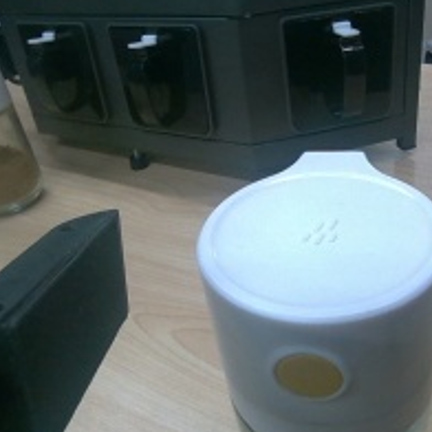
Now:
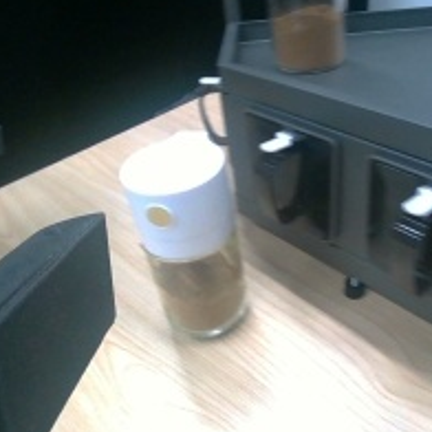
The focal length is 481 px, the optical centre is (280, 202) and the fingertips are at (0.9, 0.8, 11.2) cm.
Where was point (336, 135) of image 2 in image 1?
[84, 20]
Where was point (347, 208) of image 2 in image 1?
[108, 83]
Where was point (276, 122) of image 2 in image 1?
[40, 24]
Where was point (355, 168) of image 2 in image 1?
[103, 43]
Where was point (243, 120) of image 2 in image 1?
[16, 30]
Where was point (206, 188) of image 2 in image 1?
out of view
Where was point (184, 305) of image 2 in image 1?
out of view
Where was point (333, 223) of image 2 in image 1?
[104, 103]
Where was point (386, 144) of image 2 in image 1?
[115, 13]
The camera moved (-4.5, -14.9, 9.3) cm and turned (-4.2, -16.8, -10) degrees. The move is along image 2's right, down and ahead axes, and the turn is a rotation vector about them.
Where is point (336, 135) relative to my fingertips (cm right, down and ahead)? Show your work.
Same point in image 1: (84, 20)
Lens distortion: small
Without the rotation = (84, 20) rotated by (4.2, 16.8, 10) degrees = (266, -27)
Disparity in y = -27 - 135 = -162 px
Pixels from centre = -27 - 202 = -229 px
Depth = (focal length * move down - pixels from centre * move ahead) / disparity = (481 * (-14.9) - (-229) * 9.3) / (-162) = (-7166.9 - (-2129.7)) / (-162) = -5037.2 / (-162) = 31.1 cm
Right of the camera = (x - centre x) * depth / focal length = (336 - 280) * 31.1 / 481 = 3.6 cm
Down from the camera = (y - centre y) * depth / focal length = (135 - 202) * 31.1 / 481 = -4.3 cm
From the fingertips = (right, down, depth) - fingertips = (3.6, -4.3, 31.1) - (0.9, 0.8, 11.2) = (2.7, -5.1, 19.9) cm
Between the fingers? no
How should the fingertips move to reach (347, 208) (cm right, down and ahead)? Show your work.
Same point in image 1: (108, 83)
Lens distortion: small
Without the rotation = (108, 83) rotated by (4.2, 16.8, 10) degrees = (278, 37)
Disparity in y = 37 - 208 = -171 px
Pixels from centre = 37 - 202 = -165 px
Depth = (focal length * move down - pixels from centre * move ahead) / disparity = (481 * (-14.9) - (-165) * 9.3) / (-171) = (-7166.9 - (-1534.5)) / (-171) = -5632.4 / (-171) = 32.9 cm
Right of the camera = (x - centre x) * depth / focal length = (347 - 280) * 32.9 / 481 = 4.6 cm
Down from the camera = (y - centre y) * depth / focal length = (208 - 202) * 32.9 / 481 = 0.4 cm
From the fingertips = (right, down, depth) - fingertips = (4.6, 0.4, 32.9) - (0.9, 0.8, 11.2) = (3.7, -0.4, 21.7) cm
Between the fingers? no
